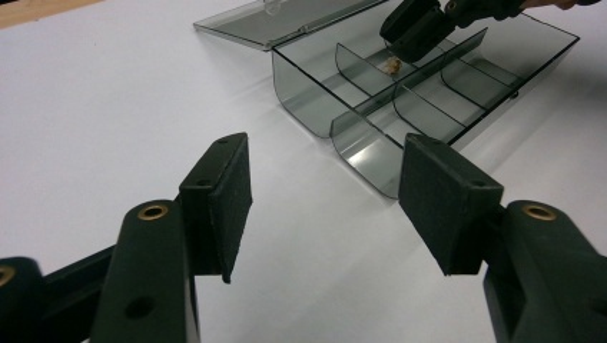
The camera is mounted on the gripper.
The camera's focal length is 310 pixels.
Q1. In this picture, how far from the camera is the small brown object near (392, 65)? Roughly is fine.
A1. About 25 centimetres.

